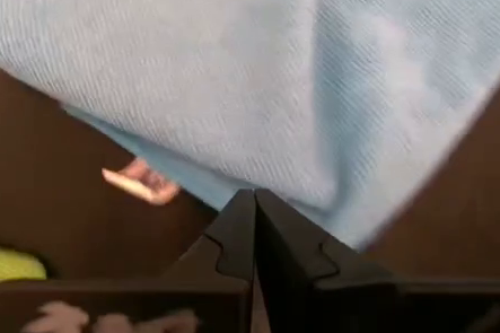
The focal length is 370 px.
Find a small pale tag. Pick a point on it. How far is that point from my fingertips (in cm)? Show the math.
Where the fingertips would meet: at (251, 202), depth ≈ 10.9 cm
Small pale tag: at (136, 178), depth ≈ 15.0 cm
Ahead = object depth - fingertip depth = 15.0 - 10.9 = 4.1 cm
Right of the fingertips ≈ -4.4 cm
Down from the fingertips ≈ -0.3 cm
Distance = √(ahead² + right² + down²) = √(4.1² + (-4.4)² + (-0.3)²) = 6.0 cm
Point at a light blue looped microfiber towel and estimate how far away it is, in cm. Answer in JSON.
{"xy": [286, 61], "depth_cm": 14.2}
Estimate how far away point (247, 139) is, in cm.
13.8
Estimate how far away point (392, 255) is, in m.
0.145
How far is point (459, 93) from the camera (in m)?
0.147
